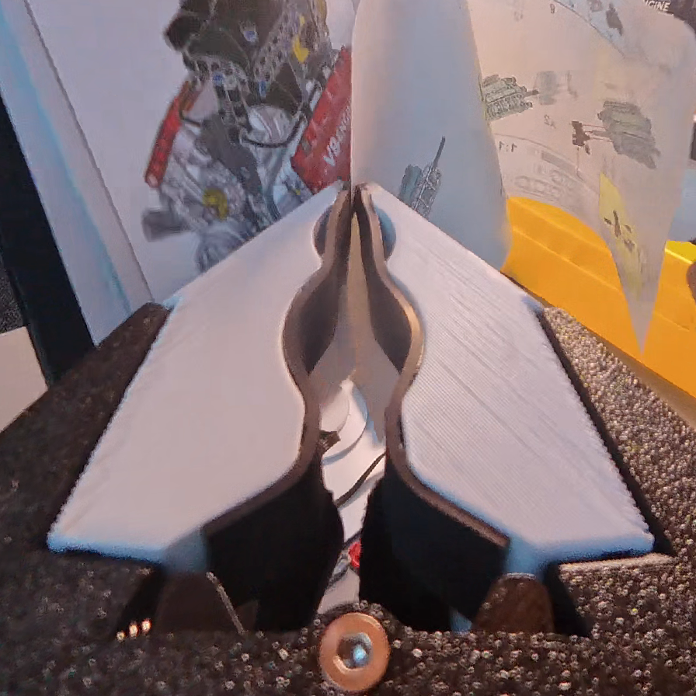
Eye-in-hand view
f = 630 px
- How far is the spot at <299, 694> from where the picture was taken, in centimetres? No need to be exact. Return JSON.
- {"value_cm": 5}
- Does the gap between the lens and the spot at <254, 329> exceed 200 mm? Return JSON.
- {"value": false}
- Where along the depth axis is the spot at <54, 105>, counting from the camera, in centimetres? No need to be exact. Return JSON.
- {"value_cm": 14}
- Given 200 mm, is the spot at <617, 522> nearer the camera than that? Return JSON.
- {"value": true}
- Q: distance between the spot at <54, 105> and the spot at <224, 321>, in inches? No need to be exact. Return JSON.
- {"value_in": 4}
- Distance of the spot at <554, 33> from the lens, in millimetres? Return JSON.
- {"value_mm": 163}
